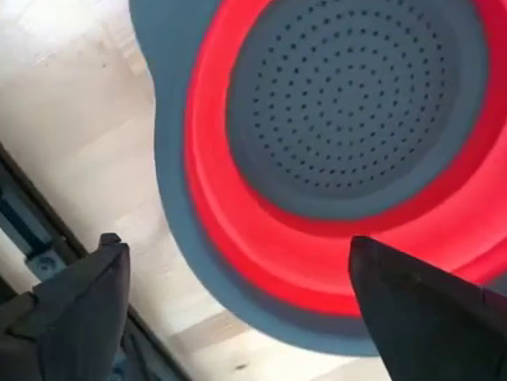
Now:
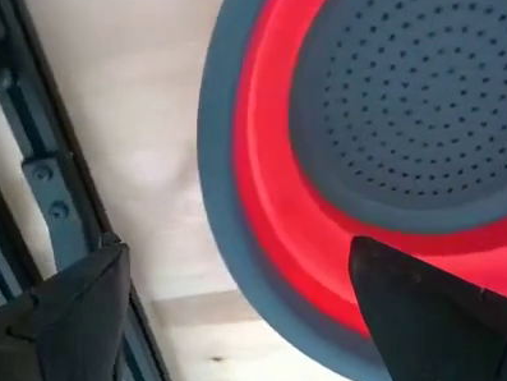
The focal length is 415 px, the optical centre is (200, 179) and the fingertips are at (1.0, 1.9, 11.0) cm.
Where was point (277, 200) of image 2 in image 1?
[235, 220]
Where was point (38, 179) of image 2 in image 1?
[44, 270]
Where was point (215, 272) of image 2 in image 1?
[207, 298]
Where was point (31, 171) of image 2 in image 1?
[35, 266]
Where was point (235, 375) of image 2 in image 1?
[261, 375]
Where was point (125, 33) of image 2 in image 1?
[79, 128]
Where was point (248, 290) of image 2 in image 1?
[229, 304]
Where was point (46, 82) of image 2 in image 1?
[25, 187]
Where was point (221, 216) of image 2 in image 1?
[191, 246]
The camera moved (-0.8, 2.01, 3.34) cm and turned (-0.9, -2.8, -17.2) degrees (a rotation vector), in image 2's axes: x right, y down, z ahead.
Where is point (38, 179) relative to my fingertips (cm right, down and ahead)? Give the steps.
Same point in image 1: (44, 270)
Lens distortion: small
With the camera's turn undone = (44, 270) rotated by (0.9, 2.8, 17.2) degrees = (48, 216)
Shift in y = 216 - 179 = 37 px
Pixels from centre = 216 - 179 = 37 px
Depth = (focal length × move down - pixels from centre × move ahead) / shift = (415 × 2.01 - 37 × 3.34) / 37 = (834.15 - 123.58) / 37 = 710.57 / 37 = 19.2 cm
Right of the camera = (x - centre x) × depth / focal length = (38 - 200) × 19.2 / 415 = -7.5 cm
Down from the camera = (y - centre y) × depth / focal length = (179 - 179) × 19.2 / 415 = 0.0 cm
From the fingertips = (right, down, depth) - fingertips = (-7.5, 0.0, 19.2) - (1.0, 1.9, 11.0) = (-8.5, -1.9, 8.2) cm
Between the fingers? no
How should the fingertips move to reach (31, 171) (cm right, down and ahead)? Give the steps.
Same point in image 1: (35, 266)
Lens distortion: small
With the camera's turn undone = (35, 266) rotated by (0.9, 2.8, 17.2) degrees = (41, 209)
Shift in y = 209 - 171 = 38 px
Pixels from centre = 209 - 179 = 30 px
Depth = (focal length × move down - pixels from centre × move ahead) / shift = (415 × 2.01 - 30 × 3.34) / 38 = (834.15 - 100.2) / 38 = 733.95 / 38 = 19.3 cm
Right of the camera = (x - centre x) × depth / focal length = (31 - 200) × 19.3 / 415 = -7.9 cm
Down from the camera = (y - centre y) × depth / focal length = (171 - 179) × 19.3 / 415 = -0.4 cm
From the fingertips = (right, down, depth) - fingertips = (-7.9, -0.4, 19.3) - (1.0, 1.9, 11.0) = (-8.9, -2.3, 8.3) cm
Between the fingers? no
